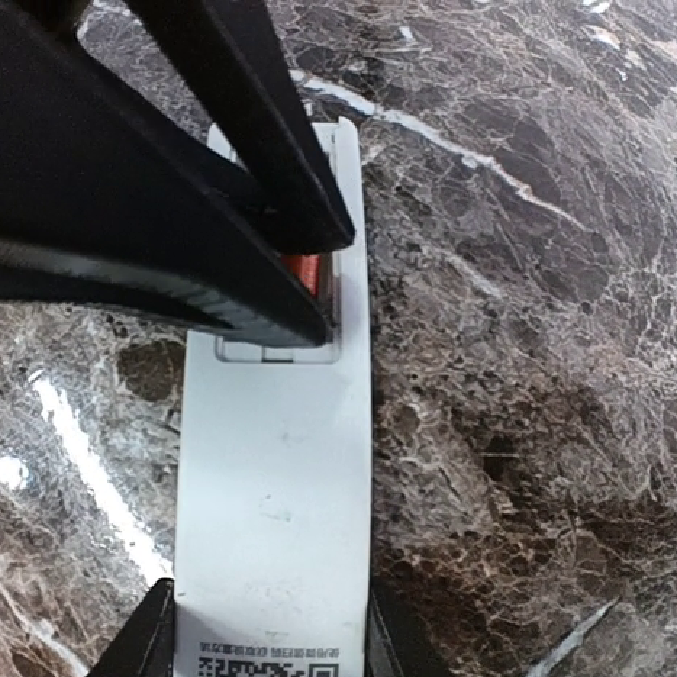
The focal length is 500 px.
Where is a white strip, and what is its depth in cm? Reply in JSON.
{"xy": [273, 544], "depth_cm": 8.3}
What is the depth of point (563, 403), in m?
0.10
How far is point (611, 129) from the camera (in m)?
0.12
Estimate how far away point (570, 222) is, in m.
0.12
